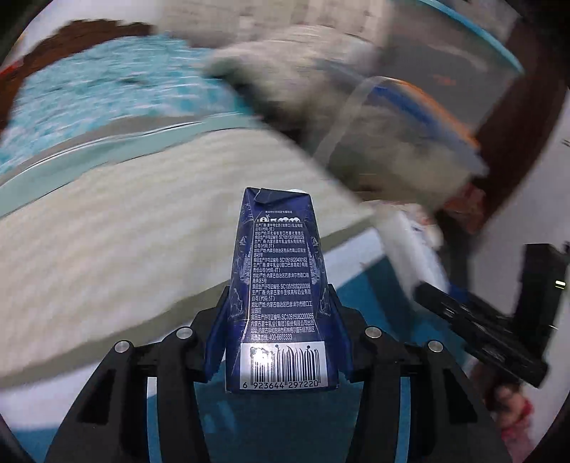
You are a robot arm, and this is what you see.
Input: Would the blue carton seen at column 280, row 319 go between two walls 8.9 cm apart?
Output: yes
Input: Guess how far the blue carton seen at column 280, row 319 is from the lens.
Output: 86 mm
